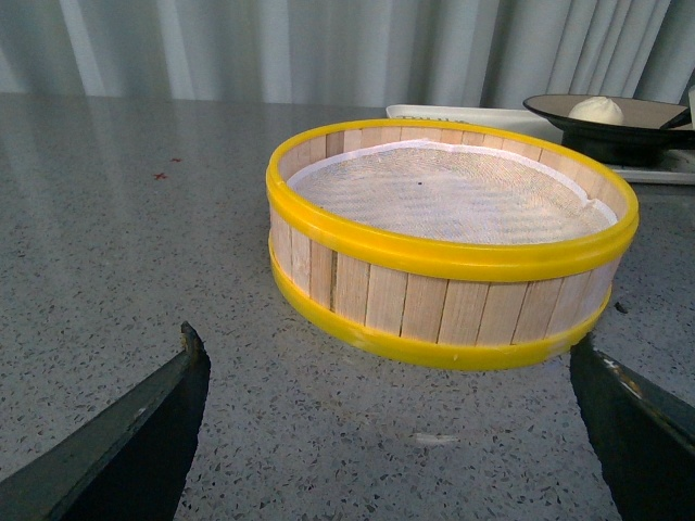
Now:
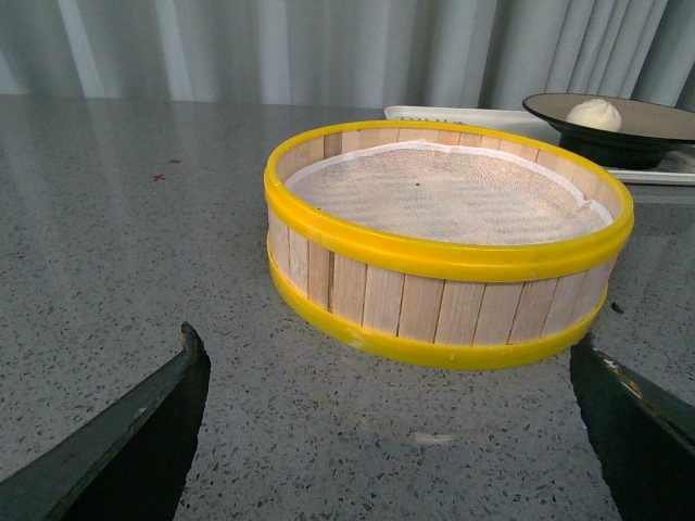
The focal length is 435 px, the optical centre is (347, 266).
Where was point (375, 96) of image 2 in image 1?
[376, 95]
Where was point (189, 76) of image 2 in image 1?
[190, 75]
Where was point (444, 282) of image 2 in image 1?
[448, 282]
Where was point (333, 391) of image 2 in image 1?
[336, 391]
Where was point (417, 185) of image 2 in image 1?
[420, 184]
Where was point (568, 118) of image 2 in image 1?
[570, 115]
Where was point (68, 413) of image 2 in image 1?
[69, 412]
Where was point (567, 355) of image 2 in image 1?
[568, 355]
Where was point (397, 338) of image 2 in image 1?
[401, 338]
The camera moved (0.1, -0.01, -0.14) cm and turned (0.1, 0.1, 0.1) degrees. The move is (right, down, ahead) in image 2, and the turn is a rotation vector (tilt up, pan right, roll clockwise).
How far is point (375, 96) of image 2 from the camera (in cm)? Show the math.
In image 1: (376, 95)
Lens distortion: small
Without the rotation = (376, 95) rotated by (-0.1, -0.1, -0.1) degrees = (375, 96)
Disparity in x = 375 - 375 = 0 px, too small to triangulate
Estimated depth ~ 71.4 cm
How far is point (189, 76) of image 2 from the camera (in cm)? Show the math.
In image 1: (190, 75)
Lens distortion: small
Without the rotation = (190, 75) rotated by (-0.1, -0.1, -0.1) degrees = (189, 76)
Disparity in x = 189 - 189 = 0 px, too small to triangulate
Estimated depth ~ 67.3 cm
